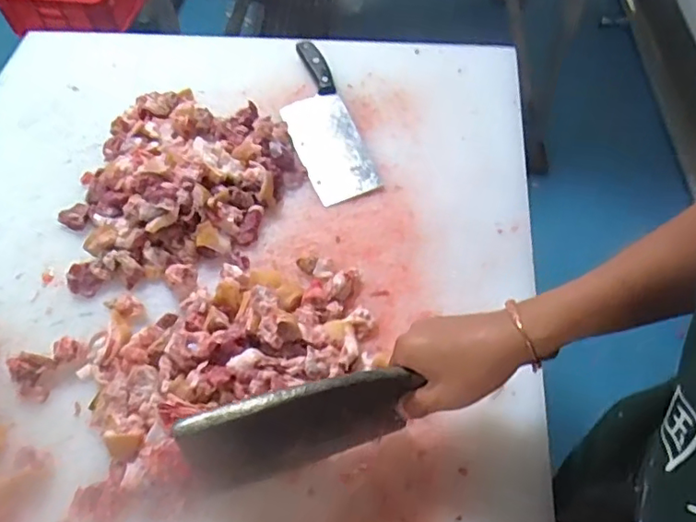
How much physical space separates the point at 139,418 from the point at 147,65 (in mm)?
532

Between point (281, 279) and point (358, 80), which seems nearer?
point (281, 279)

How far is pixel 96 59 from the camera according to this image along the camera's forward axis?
33.12 inches

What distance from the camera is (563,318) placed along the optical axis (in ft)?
1.47

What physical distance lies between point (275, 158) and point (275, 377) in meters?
0.29

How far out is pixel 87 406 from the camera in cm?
58.1

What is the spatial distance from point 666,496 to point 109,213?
2.045 ft

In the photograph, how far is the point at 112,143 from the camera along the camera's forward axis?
2.424 ft

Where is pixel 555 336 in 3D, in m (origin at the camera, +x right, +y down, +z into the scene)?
(0.162, 0.059, 0.447)

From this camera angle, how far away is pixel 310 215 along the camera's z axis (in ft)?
2.33

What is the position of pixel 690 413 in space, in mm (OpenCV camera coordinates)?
(156, 69, 261)

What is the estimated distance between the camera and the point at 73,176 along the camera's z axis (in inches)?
28.93

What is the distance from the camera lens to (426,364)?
19.12 inches

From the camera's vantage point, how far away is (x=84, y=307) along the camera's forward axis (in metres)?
0.64

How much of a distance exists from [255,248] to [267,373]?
0.570ft

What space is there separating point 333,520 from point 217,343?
203 mm

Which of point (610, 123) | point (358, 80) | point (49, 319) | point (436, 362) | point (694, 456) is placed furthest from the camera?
point (610, 123)

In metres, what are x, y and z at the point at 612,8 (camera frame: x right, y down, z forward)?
(0.827, -0.788, 1.804)

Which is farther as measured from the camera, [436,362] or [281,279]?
[281,279]

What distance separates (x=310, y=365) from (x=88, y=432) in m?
0.23

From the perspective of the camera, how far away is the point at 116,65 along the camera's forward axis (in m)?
0.84

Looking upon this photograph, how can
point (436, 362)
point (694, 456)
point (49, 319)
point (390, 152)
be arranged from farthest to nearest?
point (390, 152)
point (49, 319)
point (436, 362)
point (694, 456)
